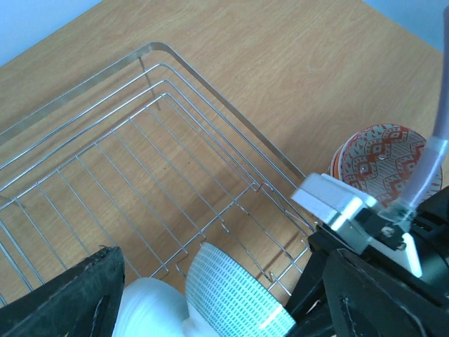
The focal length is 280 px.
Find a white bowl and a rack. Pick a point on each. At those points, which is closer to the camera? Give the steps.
White bowl: at (233, 302), depth ~ 16.8 cm
Rack: at (147, 165), depth ~ 40.4 cm
Depths: 16.8 < 40.4
Closer to the camera: white bowl
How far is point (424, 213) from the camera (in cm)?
20.8
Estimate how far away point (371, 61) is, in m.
0.499
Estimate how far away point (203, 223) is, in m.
0.382
